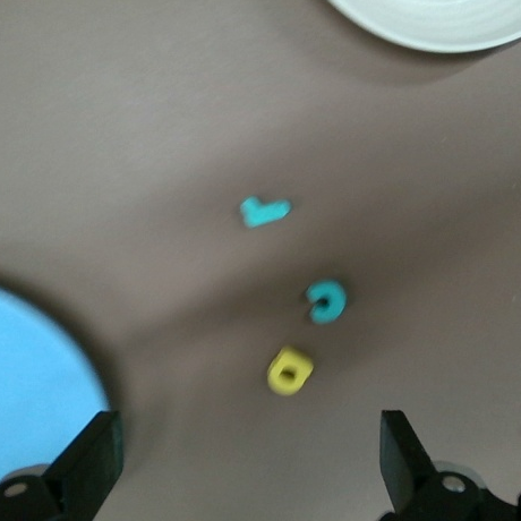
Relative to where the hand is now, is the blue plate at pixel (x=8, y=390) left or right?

left

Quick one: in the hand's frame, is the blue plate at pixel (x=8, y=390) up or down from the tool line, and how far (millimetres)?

32 mm down

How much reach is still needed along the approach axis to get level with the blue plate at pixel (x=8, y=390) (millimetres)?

about 104 mm

